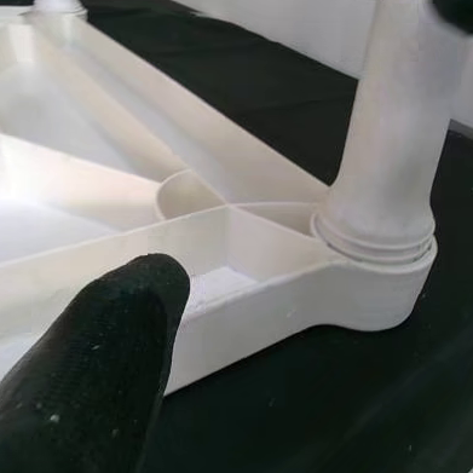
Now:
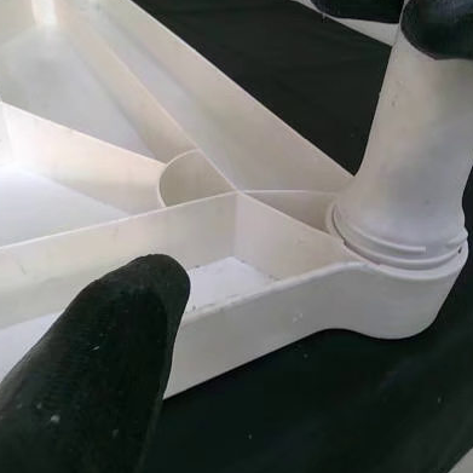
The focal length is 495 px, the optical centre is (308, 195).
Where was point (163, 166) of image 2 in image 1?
[158, 185]
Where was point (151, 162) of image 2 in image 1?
[147, 183]
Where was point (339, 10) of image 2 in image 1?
moved
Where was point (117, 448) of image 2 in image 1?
on the gripper
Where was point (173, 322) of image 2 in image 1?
on the gripper
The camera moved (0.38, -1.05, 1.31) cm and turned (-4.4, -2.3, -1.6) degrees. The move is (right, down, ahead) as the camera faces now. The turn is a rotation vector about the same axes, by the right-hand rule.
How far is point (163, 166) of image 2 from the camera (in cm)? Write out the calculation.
Match in image 1: (158, 185)
Lens distortion: small
With the camera's turn undone = (158, 185) rotated by (4.4, 2.3, 1.6) degrees = (180, 143)
Shift in y = 143 - 166 = -23 px
Pixels from centre = 143 - 195 = -52 px
Depth = (focal length * move down - pixels from centre * move ahead) / shift = (495 * (-1.05) - (-52) * 1.31) / (-23) = (-519.75 - (-68.12)) / (-23) = -451.63 / (-23) = 19.6 cm
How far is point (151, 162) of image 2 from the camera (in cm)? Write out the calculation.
Match in image 1: (147, 183)
Lens distortion: small
With the camera's turn undone = (147, 183) rotated by (4.4, 2.3, 1.6) degrees = (169, 141)
Shift in y = 141 - 162 = -21 px
Pixels from centre = 141 - 195 = -54 px
Depth = (focal length * move down - pixels from centre * move ahead) / shift = (495 * (-1.05) - (-54) * 1.31) / (-21) = (-519.75 - (-70.74)) / (-21) = -449.01 / (-21) = 21.4 cm
